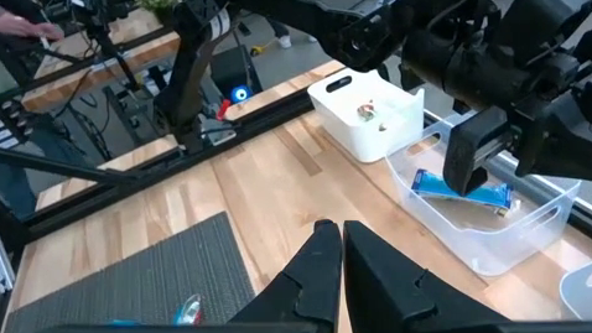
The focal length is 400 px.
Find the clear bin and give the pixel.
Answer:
(479, 218)

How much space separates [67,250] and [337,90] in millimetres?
562

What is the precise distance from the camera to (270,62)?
350.8cm

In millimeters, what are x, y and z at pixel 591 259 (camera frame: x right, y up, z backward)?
(313, -98, -411)

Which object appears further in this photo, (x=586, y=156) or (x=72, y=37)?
(x=72, y=37)

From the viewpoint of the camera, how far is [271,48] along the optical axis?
3.77 meters

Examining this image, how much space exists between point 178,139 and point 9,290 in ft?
1.23

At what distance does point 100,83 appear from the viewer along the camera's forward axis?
1.63 m

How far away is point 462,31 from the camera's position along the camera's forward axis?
303 millimetres

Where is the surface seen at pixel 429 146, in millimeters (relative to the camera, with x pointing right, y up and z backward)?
(214, 32, -642)

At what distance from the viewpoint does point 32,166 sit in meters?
0.70

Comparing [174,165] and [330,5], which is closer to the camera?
[330,5]

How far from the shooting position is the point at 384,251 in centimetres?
8.4

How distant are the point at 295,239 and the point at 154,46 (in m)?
1.35

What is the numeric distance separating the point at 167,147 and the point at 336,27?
0.61m

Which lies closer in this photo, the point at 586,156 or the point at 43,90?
the point at 586,156

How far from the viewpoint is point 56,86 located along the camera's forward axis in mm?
1610

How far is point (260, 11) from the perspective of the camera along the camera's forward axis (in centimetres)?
43.7
